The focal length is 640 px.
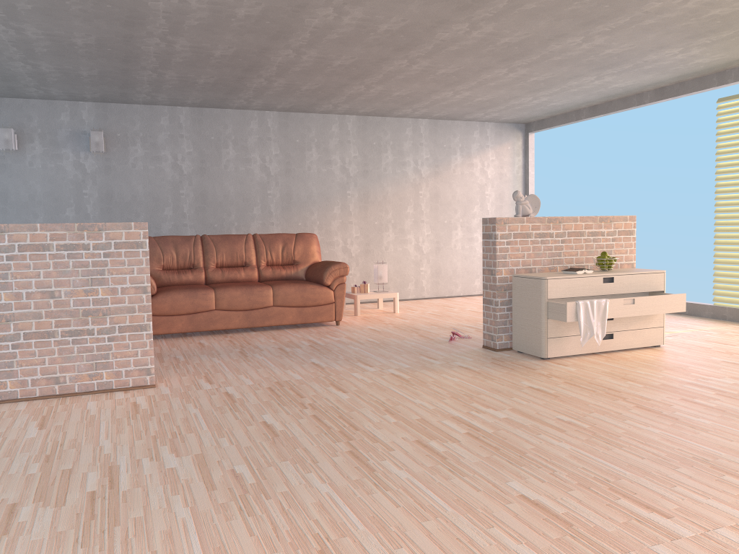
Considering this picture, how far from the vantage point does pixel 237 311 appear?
6189 mm

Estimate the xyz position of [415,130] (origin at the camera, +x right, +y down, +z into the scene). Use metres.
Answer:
(0.62, -1.98, 8.68)

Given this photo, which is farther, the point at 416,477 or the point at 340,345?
the point at 340,345

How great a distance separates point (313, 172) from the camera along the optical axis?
8.18 metres

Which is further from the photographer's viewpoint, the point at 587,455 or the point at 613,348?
the point at 613,348

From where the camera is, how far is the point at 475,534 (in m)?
2.05

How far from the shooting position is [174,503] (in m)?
2.34

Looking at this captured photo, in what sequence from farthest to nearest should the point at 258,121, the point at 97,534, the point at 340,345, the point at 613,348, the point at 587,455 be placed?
the point at 258,121, the point at 340,345, the point at 613,348, the point at 587,455, the point at 97,534

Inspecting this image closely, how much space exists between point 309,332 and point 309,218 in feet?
7.77

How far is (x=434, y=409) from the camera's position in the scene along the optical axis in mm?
3477

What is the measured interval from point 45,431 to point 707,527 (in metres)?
2.97

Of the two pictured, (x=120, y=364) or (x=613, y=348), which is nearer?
(x=120, y=364)

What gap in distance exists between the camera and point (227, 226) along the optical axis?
7.82 metres

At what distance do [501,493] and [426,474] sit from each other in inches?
12.8

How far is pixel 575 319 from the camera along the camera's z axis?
4.49 metres

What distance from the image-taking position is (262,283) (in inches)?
257

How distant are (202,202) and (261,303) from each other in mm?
2078

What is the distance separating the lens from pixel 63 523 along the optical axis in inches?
86.2

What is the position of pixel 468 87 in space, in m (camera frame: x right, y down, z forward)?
(1.06, -2.02, 6.82)

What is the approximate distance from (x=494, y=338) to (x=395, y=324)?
65.4 inches

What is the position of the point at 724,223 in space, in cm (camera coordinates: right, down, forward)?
(356, -54, 640)

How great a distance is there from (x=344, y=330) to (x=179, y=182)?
288cm

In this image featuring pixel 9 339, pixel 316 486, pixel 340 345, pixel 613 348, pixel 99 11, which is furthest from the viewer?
pixel 340 345
